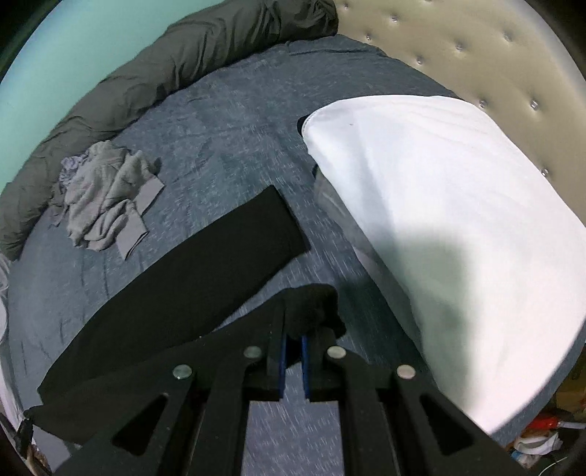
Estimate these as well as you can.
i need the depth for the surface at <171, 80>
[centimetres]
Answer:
About 46 centimetres.
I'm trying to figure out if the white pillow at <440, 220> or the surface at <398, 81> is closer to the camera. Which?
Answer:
The white pillow at <440, 220>, I think.
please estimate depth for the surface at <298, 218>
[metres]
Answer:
Roughly 0.32 metres from the viewpoint.
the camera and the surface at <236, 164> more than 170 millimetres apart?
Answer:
Yes
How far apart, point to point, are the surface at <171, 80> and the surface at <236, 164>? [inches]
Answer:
I get 18 inches.
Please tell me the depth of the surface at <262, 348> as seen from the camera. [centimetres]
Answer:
Depth: 8 centimetres.
